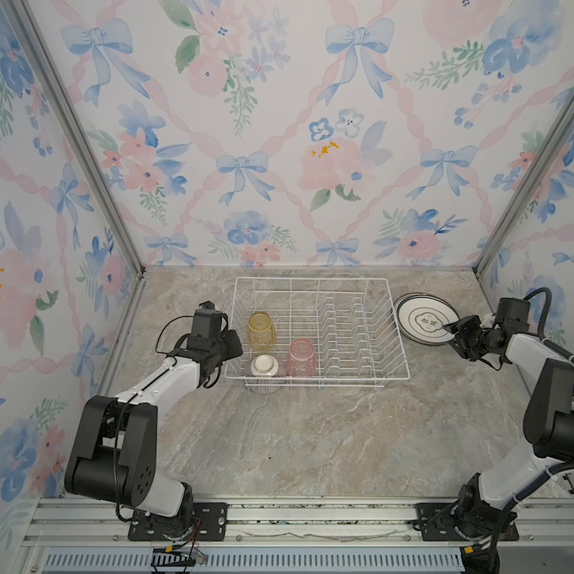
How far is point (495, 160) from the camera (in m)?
0.96
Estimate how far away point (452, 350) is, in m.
1.02
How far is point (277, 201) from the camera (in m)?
1.06
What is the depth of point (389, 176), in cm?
100.4
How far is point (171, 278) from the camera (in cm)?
121.0
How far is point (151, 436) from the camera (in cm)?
46.3
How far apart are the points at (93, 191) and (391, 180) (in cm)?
83.3
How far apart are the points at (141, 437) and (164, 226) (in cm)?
82.9
